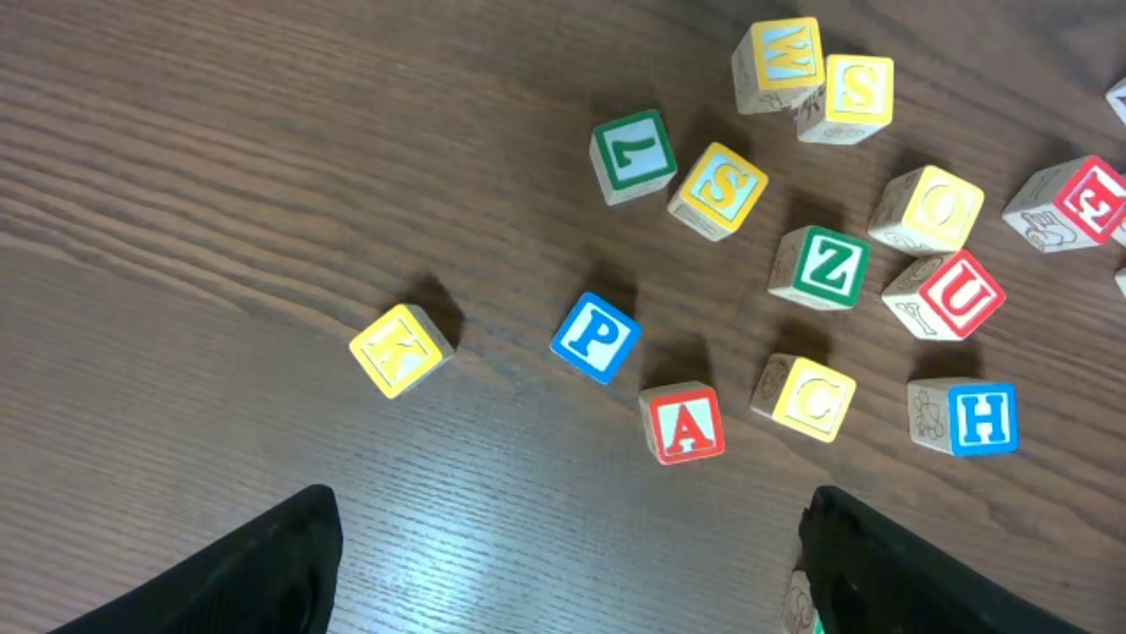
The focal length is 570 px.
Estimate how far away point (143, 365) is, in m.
0.271
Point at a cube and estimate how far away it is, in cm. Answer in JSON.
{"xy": [716, 194], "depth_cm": 24.8}
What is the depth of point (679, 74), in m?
0.279
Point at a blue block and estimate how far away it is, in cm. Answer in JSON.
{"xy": [600, 333], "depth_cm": 24.5}
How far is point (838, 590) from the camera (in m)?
0.080
